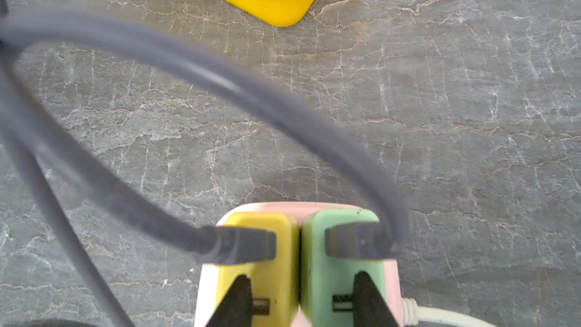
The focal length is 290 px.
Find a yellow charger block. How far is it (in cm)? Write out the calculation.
Position in the image: (275, 275)
Opposite edges: (218, 277), (298, 280)
Apparent size = sqrt((298 - 218)**2 + (280 - 277)**2) = 80 px
Actual size ~ 2.8 cm
Distance = focal length * actual size / apparent size = 290 * 2.8 / 80 = 10.2 cm
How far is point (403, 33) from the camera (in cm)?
20.8
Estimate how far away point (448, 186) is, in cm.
17.4
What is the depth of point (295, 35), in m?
0.21
